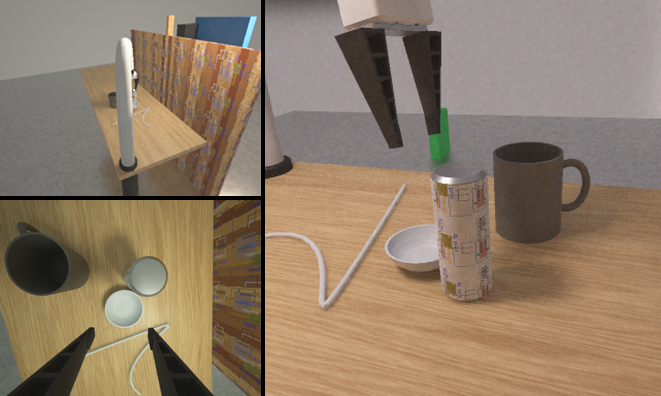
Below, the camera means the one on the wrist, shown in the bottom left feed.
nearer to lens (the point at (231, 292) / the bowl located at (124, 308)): The bowl located at (124, 308)
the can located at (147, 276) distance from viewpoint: 14.9 centimeters
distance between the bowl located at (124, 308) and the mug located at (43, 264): 19.0 centimeters
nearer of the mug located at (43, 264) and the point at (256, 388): The mug located at (43, 264)
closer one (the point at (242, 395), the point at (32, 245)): The point at (32, 245)
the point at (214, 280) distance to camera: 64.3 centimeters
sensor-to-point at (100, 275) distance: 27.3 centimeters
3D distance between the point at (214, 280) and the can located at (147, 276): 66.5 centimeters
